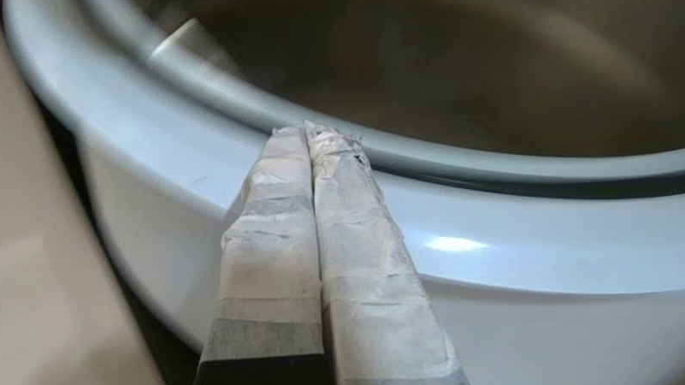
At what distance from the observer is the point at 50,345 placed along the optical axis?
0.721 ft

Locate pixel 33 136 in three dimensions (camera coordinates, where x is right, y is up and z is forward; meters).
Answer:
(-0.184, 0.033, 0.299)

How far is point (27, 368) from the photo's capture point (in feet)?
0.694

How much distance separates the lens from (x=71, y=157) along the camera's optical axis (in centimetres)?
29.8

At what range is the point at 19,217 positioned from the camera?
0.258 meters

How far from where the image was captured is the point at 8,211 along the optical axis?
0.850ft

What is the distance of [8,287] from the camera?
234 mm

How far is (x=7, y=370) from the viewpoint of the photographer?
8.25 inches

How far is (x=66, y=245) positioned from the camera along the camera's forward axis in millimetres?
255

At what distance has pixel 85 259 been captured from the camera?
251mm
